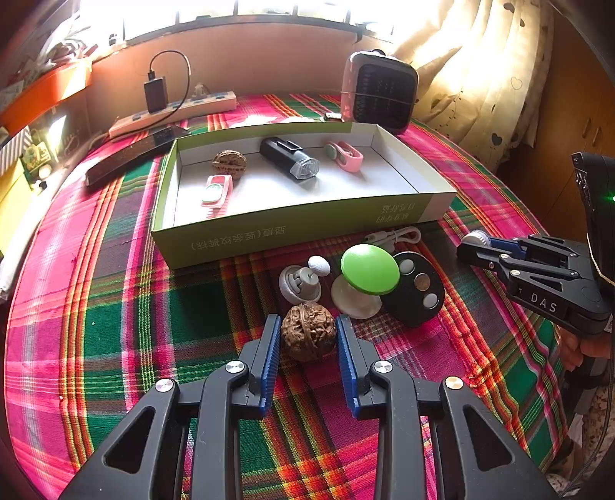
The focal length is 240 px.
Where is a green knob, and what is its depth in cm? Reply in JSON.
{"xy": [369, 269], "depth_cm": 12.2}
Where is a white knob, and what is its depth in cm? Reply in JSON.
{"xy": [302, 282], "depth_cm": 12.4}
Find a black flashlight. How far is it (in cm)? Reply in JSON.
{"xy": [288, 157], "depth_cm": 20.4}
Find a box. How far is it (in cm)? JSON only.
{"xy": [291, 227], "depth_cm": 14.7}
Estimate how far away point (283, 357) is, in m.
0.12
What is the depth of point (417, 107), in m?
0.52
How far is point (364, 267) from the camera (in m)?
0.12
